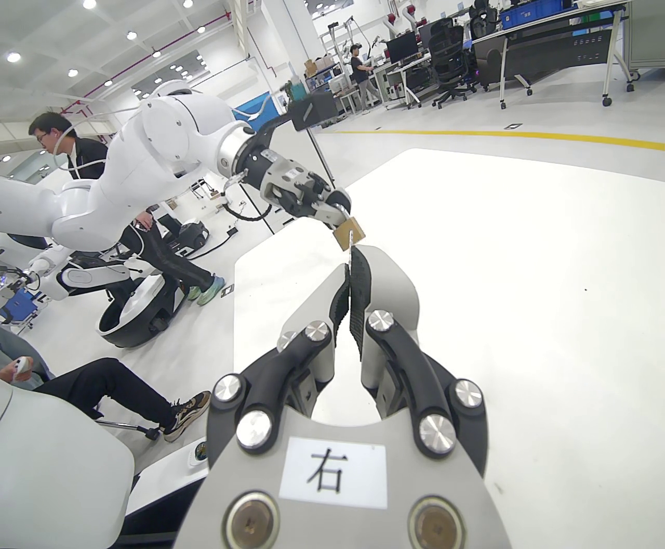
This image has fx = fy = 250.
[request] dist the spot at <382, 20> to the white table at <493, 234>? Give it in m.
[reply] 7.029 m
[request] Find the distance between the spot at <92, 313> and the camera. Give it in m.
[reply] 2.998 m
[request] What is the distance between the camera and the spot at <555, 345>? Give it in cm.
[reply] 20.1 cm
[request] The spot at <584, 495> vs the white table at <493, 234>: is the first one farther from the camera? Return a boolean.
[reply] false
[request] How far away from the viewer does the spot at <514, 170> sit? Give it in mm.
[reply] 409 mm
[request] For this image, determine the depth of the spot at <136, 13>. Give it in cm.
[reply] 370.3 cm
